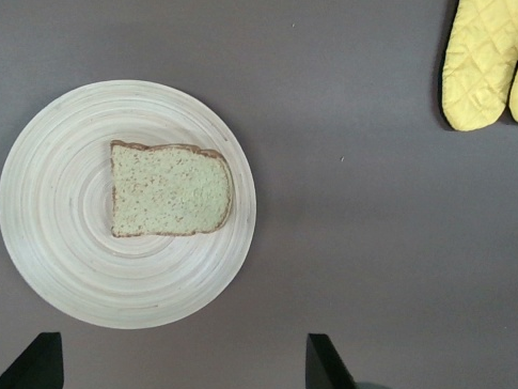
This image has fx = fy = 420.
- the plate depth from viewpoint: 50.2 cm.
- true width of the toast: 14.4 cm.
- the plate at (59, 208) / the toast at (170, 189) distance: 13.8 cm.
